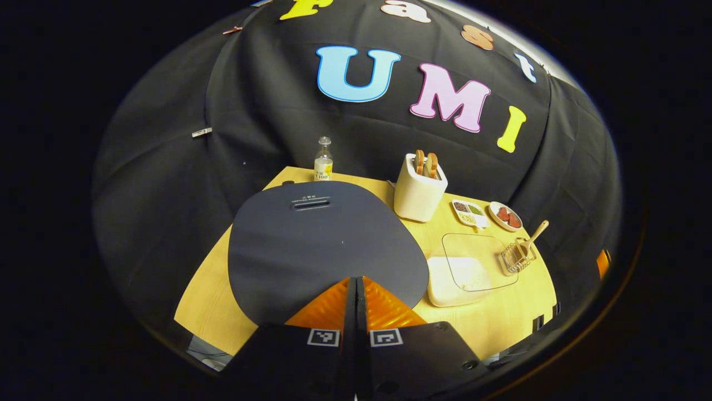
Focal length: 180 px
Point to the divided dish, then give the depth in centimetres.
(470, 211), 62.0 centimeters
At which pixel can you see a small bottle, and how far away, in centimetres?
(323, 160), 57.7 centimeters
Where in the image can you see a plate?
(505, 216)
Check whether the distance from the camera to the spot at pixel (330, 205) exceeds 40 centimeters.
No
